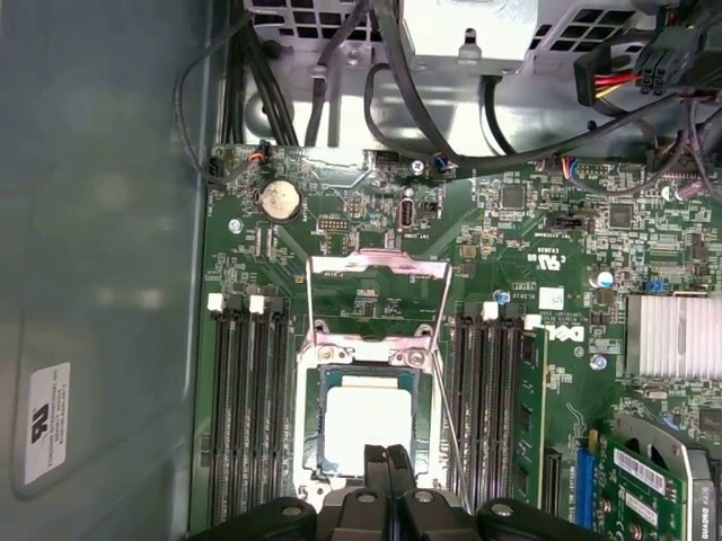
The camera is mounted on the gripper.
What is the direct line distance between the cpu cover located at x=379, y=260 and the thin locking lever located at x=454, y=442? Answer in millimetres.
102 mm
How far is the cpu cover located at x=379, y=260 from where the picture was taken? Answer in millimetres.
233 mm
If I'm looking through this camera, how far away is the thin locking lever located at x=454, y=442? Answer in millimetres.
231 mm
